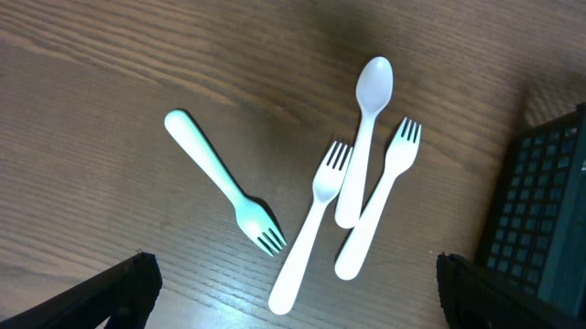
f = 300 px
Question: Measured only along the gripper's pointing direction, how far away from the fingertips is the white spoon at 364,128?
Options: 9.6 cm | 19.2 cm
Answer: 19.2 cm

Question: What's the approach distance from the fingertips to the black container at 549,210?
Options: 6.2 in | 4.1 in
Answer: 4.1 in

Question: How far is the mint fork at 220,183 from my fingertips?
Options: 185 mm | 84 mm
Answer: 185 mm

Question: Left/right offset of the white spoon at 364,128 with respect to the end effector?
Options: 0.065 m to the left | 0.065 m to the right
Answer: 0.065 m to the right

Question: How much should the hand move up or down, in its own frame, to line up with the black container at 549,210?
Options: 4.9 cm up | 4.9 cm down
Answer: 4.9 cm down

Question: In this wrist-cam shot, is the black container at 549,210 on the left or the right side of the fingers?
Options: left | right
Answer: right

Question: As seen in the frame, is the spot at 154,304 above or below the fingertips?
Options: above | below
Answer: below

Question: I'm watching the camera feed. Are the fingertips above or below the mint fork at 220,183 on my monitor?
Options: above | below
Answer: below

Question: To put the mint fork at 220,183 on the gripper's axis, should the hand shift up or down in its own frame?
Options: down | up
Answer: down

